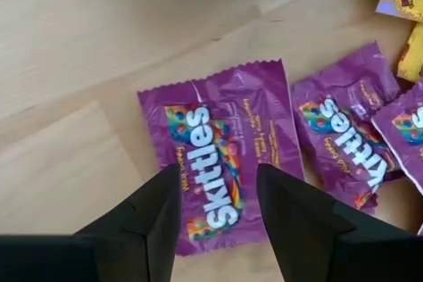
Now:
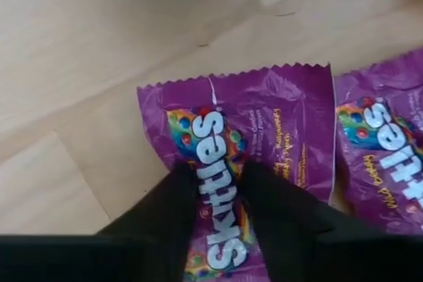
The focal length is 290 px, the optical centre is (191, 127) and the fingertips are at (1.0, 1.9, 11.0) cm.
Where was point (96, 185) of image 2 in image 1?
[129, 144]
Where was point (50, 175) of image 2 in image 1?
[91, 136]
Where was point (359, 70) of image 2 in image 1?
[312, 76]
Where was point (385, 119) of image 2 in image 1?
[334, 110]
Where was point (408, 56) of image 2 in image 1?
[344, 62]
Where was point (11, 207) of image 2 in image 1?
[57, 161]
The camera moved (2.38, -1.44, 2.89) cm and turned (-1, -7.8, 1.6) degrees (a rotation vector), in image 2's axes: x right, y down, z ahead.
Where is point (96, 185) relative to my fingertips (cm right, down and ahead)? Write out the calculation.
Match in image 1: (129, 144)
Lens distortion: small
With the camera's turn undone = (129, 144) rotated by (1, 7.8, -1.6) degrees = (170, 140)
Parallax in x = 170 − 96 = 74 px
Pixels from centre = 170 − 191 = -21 px
Depth = (focal length × move right − pixels from centre × move ahead) ÷ parallax = (290 × 2.38 − (-21) × 2.89) ÷ 74 = (690.2 − (-60.69)) ÷ 74 = 750.89 ÷ 74 = 10.1 cm
Right of the camera = (x − centre x) × depth ÷ focal length = (96 − 191) × 10.1 ÷ 290 = -3.3 cm
Down from the camera = (y − centre y) × depth ÷ focal length = (185 − 127) × 10.1 ÷ 290 = 2.0 cm
From the fingertips = (right, down, depth) − fingertips = (-3.3, 2.0, 10.1) − (1.0, 1.9, 11.0) = (-4.3, 0.1, -0.9) cm
Would the fingertips close on that exact spot? maybe
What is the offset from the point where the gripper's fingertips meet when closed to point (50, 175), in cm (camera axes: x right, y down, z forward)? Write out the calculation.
Match in image 1: (91, 136)
Lens distortion: small
With the camera's turn undone = (91, 136) rotated by (1, 7.8, -1.6) degrees = (134, 133)
Parallax in x = 134 − 50 = 84 px
Pixels from centre = 134 − 191 = -57 px
Depth = (focal length × move right − pixels from centre × move ahead) ÷ parallax = (290 × 2.38 − (-57) × 2.89) ÷ 84 = (690.2 − (-164.73)) ÷ 84 = 854.93 ÷ 84 = 10.2 cm
Right of the camera = (x − centre x) × depth ÷ focal length = (50 − 191) × 10.2 ÷ 290 = -5.0 cm
Down from the camera = (y − centre y) × depth ÷ focal length = (175 − 127) × 10.2 ÷ 290 = 1.7 cm
From the fingertips = (right, down, depth) − fingertips = (-5.0, 1.7, 10.2) − (1.0, 1.9, 11.0) = (-6.0, -0.2, -0.8) cm
Would the fingertips close on that exact spot? no
